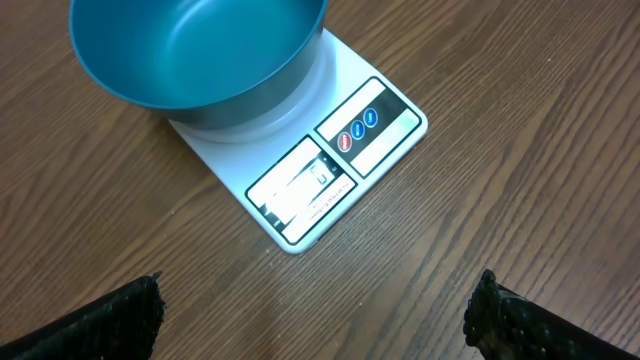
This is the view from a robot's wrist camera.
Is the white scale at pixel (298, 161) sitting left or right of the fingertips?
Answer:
left
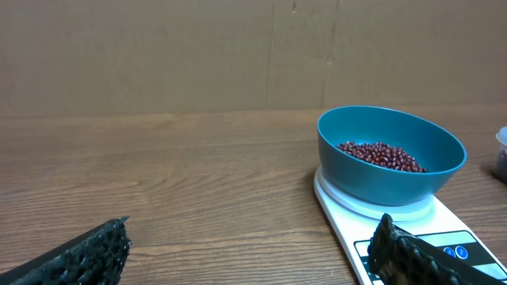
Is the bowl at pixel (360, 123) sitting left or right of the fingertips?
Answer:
right
